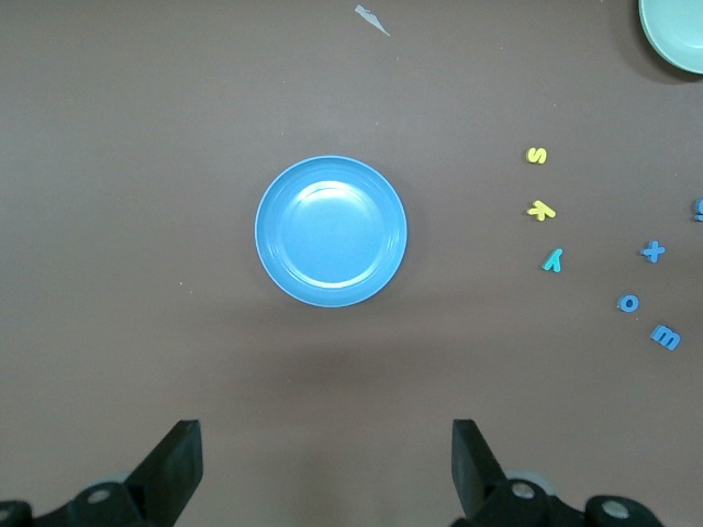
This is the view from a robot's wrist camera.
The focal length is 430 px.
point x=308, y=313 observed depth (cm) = 59.4
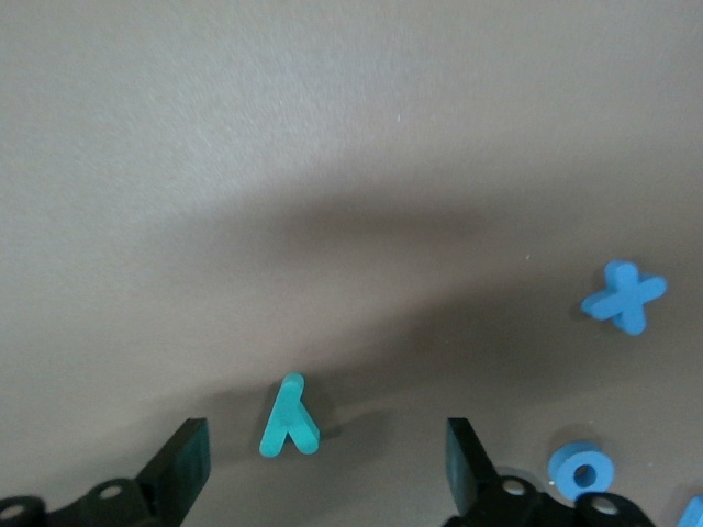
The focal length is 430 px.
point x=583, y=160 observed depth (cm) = 15.8
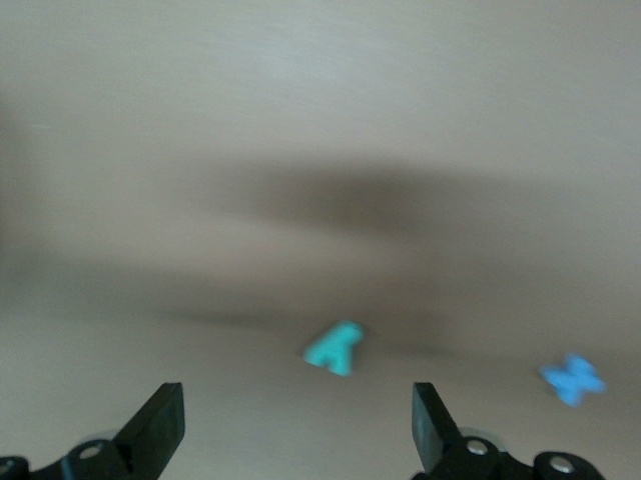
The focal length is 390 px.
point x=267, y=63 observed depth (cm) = 18.4
